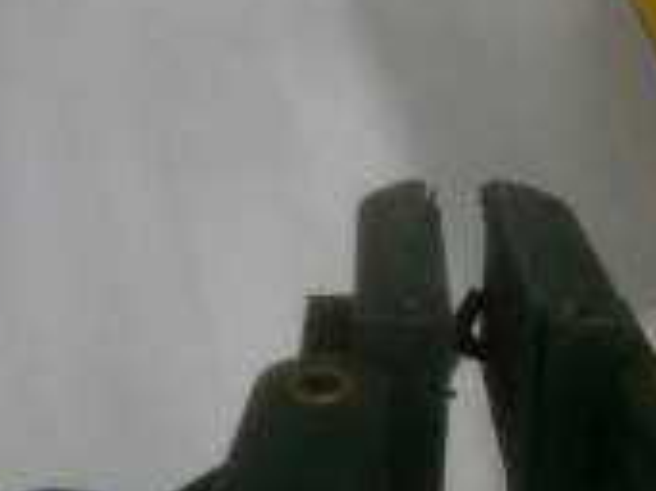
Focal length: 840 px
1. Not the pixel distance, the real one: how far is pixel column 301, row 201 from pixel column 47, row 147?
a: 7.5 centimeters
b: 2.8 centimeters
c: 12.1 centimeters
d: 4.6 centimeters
a: 7.5 centimeters
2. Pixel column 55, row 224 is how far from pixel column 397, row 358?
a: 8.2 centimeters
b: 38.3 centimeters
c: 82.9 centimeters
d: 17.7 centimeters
d: 17.7 centimeters
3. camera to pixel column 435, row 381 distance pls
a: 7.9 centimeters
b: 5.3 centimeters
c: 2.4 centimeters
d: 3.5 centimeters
a: 7.9 centimeters
